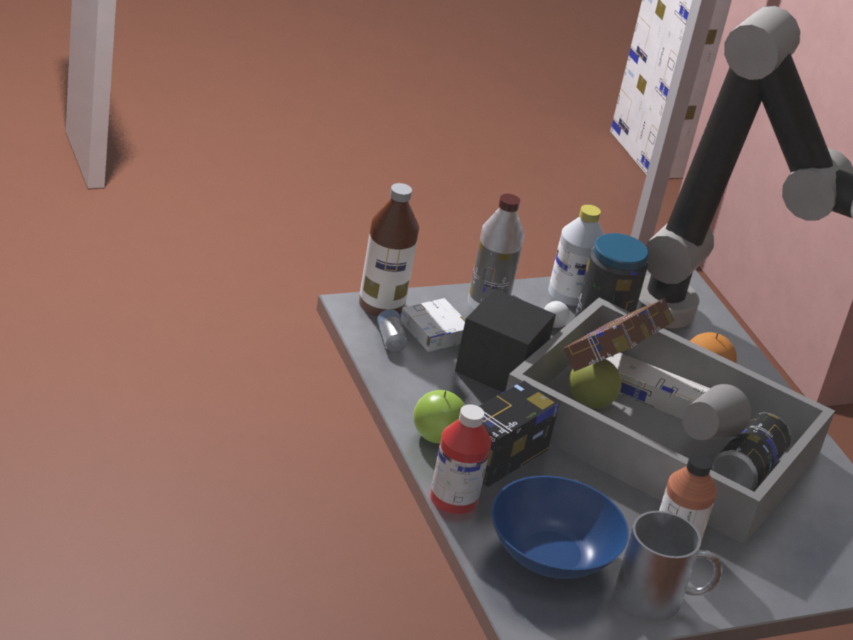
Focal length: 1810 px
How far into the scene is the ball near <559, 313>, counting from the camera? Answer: 2.68 m.
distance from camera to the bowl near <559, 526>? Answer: 2.33 m.
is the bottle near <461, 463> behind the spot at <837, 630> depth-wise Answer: No.
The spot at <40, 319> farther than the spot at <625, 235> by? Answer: 0.99 m.
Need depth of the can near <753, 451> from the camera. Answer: 2.42 m.
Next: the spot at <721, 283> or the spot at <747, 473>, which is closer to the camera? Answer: The spot at <747, 473>.
